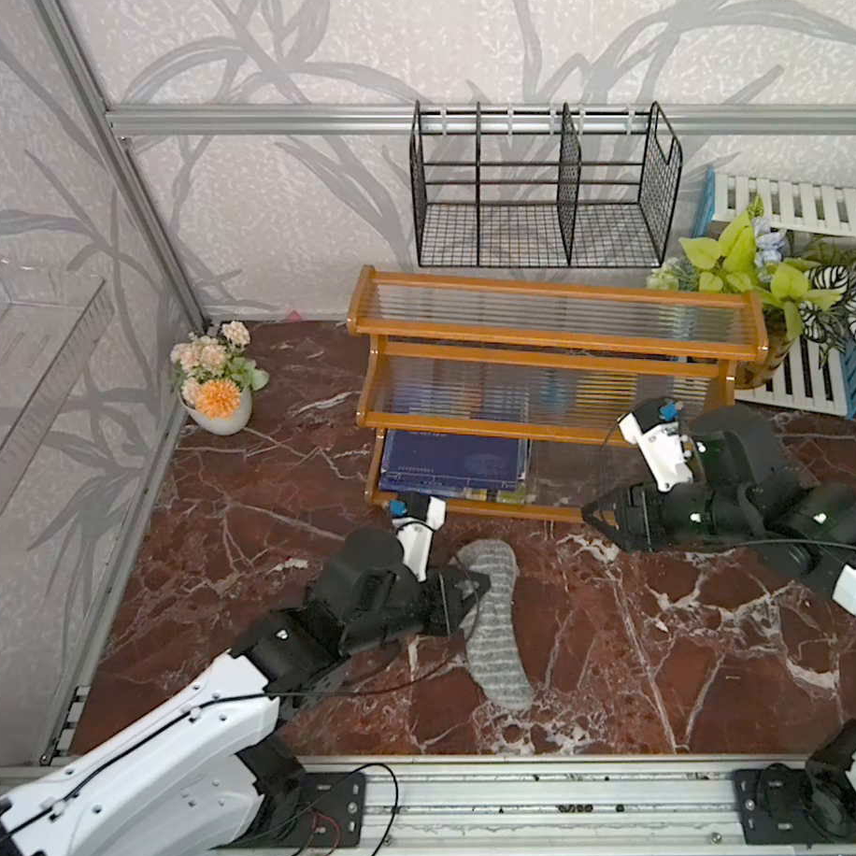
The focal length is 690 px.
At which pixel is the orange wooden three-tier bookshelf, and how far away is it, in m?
(478, 394), 1.076 m
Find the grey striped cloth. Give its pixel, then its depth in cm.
(503, 678), 73.0 cm
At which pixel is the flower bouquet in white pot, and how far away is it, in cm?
(215, 376), 99.7 cm
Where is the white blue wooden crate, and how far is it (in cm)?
(835, 377), 112.6 cm
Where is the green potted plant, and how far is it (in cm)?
(746, 254), 94.3 cm
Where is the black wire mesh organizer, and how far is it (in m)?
(525, 186), 1.072 m
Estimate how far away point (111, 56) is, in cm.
90.5
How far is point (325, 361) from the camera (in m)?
1.177
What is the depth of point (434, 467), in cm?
98.6
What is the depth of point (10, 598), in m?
0.810
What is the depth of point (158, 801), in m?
0.490
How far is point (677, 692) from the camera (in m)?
0.833
